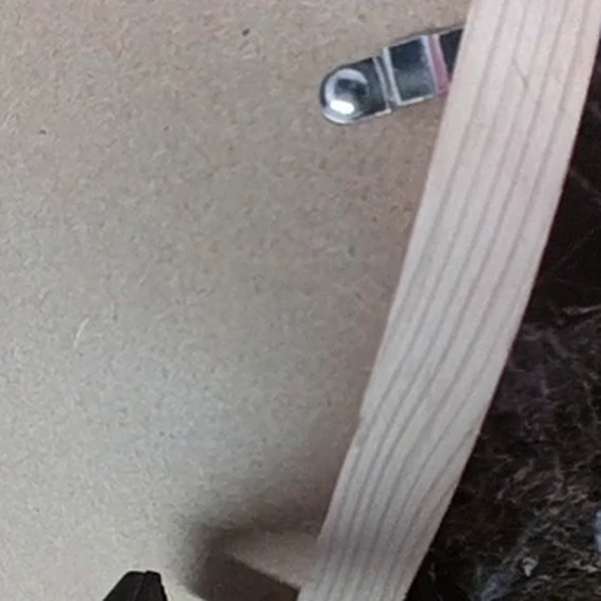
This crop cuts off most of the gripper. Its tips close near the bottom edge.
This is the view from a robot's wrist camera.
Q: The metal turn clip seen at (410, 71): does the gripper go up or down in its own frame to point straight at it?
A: Up
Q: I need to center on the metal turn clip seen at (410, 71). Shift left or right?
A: Right
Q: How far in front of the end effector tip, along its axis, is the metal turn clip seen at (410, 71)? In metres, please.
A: 0.017 m
